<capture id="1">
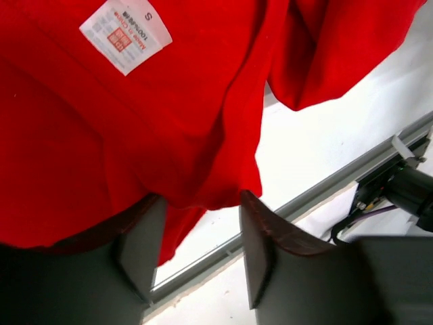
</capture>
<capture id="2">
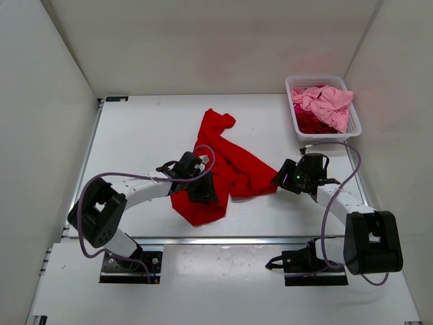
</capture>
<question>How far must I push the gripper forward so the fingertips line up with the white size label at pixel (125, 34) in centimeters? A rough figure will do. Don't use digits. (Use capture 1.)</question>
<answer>Three centimetres.</answer>
